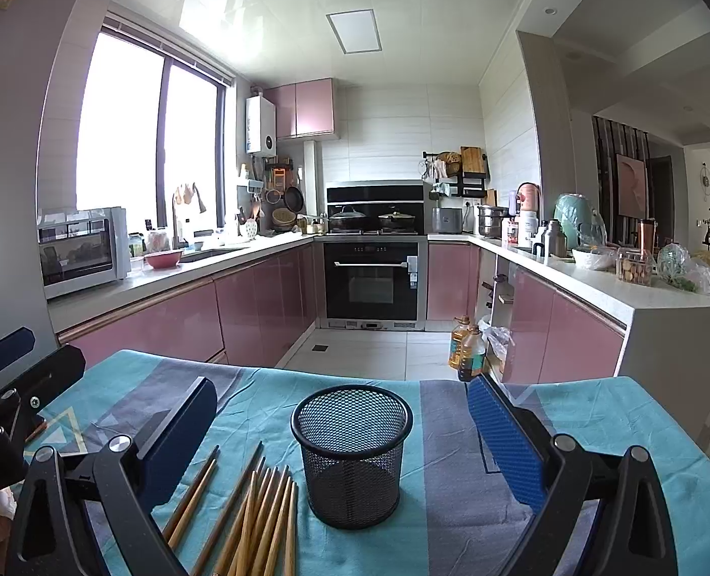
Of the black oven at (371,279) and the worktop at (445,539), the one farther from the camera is the black oven.
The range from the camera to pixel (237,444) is 0.30 metres.
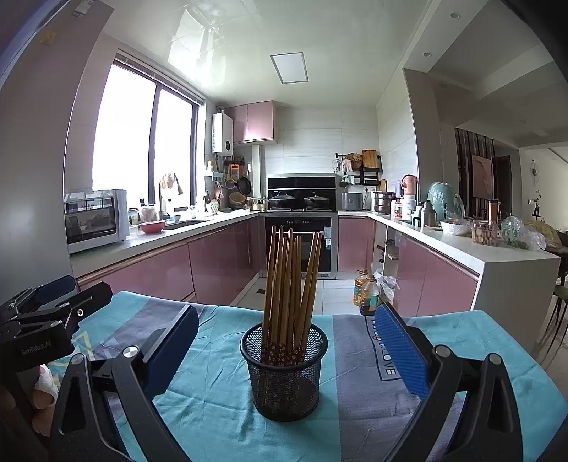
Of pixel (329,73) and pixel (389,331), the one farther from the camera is pixel (329,73).
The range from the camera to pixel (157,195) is 1.68 metres.
